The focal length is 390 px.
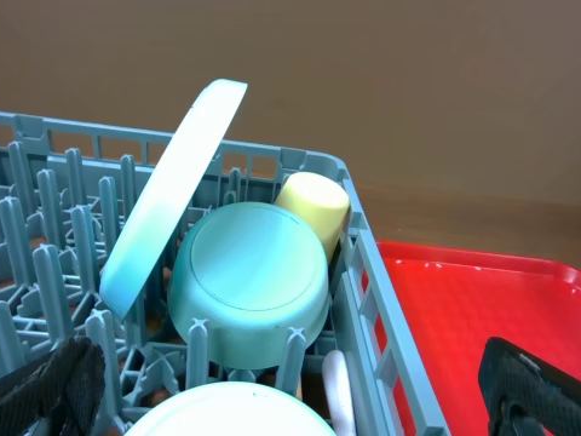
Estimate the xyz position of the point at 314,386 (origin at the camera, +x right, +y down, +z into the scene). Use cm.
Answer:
(1.7, 12.3, 28.5)

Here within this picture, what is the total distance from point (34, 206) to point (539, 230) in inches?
25.60

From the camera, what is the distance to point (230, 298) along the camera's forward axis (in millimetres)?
231

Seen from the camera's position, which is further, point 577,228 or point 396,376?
point 577,228

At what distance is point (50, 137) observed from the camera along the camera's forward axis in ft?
1.390

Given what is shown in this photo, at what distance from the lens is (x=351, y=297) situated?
0.298m

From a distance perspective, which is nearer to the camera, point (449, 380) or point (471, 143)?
point (449, 380)

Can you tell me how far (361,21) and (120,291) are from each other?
461 mm

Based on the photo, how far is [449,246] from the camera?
0.497 m

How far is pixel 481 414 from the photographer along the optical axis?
0.287m

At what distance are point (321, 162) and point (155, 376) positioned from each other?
0.267 metres

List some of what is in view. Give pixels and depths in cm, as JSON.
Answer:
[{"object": "flat red tray", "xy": [485, 316], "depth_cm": 38.3}, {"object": "plate", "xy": [177, 188], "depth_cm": 19.6}]

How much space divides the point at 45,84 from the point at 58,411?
57.0cm

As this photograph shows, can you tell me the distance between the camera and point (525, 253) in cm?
50.9

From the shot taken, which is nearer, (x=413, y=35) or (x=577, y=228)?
(x=413, y=35)

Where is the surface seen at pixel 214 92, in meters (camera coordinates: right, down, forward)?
(-0.043, -0.072, 0.225)

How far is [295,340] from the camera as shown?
22.4cm

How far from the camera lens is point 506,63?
1.802ft
